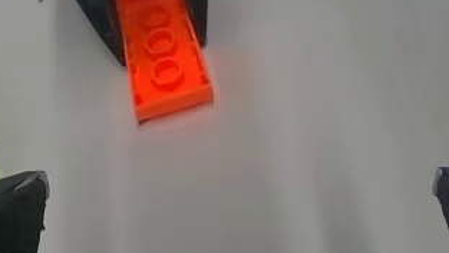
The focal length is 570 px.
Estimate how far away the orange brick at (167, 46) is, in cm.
23.0
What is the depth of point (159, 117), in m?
0.225
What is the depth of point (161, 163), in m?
0.216
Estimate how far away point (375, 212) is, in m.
0.191
